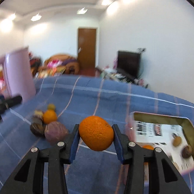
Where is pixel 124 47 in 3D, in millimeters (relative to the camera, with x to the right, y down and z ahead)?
(632, -1144, 1829)

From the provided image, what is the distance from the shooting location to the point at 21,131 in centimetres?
16.0

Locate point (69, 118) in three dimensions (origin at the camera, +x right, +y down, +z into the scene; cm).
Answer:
(-7.3, 5.5, 22.7)

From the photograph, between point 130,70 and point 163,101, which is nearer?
point 163,101

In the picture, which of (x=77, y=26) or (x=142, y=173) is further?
(x=77, y=26)

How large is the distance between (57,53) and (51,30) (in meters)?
1.205

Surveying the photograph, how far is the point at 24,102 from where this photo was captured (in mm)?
277

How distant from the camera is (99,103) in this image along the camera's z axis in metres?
0.270

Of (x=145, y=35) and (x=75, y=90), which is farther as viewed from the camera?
(x=145, y=35)

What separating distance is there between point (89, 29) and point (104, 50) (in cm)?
152.1

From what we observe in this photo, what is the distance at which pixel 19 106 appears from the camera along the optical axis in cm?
25.3

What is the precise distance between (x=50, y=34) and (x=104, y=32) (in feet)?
7.674

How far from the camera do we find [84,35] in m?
3.438

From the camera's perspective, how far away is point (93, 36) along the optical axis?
3.554 metres

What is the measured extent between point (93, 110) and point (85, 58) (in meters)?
4.151

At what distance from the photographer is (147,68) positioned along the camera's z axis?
4.174ft

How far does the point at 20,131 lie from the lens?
0.162m

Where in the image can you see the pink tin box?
(190, 124)
